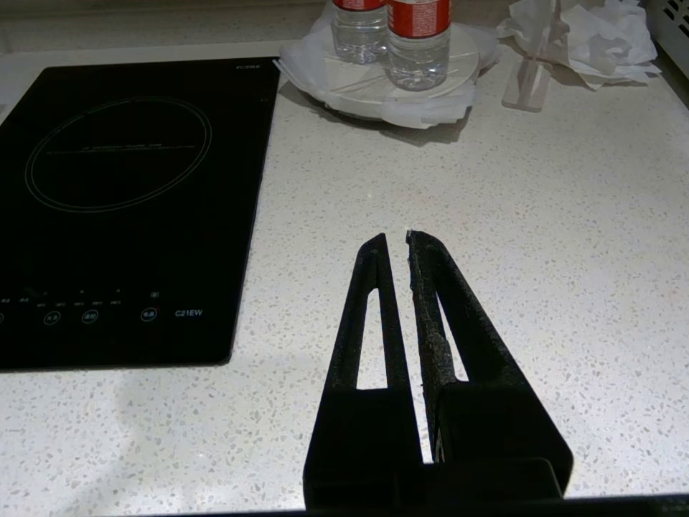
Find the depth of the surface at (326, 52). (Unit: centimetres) 54.4cm.
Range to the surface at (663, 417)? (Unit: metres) 0.297m.
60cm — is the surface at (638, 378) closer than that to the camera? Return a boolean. True
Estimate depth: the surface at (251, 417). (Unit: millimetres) 319mm.
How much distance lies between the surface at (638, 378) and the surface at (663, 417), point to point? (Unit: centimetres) 2.9cm.
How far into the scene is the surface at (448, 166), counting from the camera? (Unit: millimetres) 463mm.
